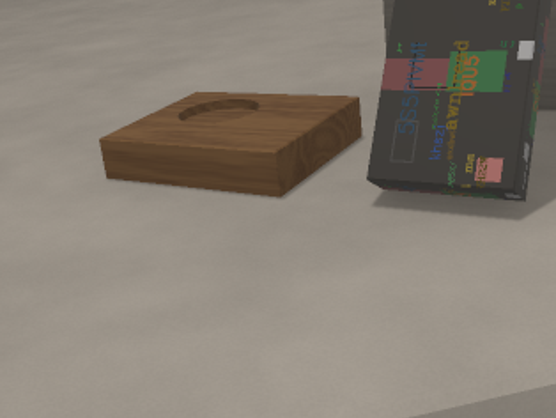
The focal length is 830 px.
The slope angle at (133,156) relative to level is 90°.
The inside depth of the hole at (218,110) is 4 mm.
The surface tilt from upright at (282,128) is 90°.
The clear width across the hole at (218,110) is 32 mm.
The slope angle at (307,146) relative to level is 90°.
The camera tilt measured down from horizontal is 22°.
